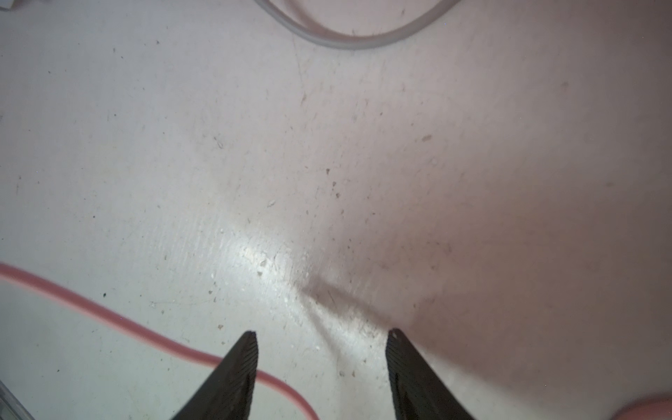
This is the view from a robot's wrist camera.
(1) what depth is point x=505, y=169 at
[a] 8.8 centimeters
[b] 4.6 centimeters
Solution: a
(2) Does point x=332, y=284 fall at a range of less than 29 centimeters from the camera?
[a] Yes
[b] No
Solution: a
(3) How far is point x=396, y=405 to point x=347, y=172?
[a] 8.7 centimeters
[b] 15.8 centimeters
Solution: a
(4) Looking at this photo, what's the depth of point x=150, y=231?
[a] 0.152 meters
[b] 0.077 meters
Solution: a
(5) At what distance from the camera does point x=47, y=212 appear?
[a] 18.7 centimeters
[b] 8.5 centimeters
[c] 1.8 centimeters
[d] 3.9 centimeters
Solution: a
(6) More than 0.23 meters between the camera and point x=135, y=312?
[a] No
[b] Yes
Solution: a
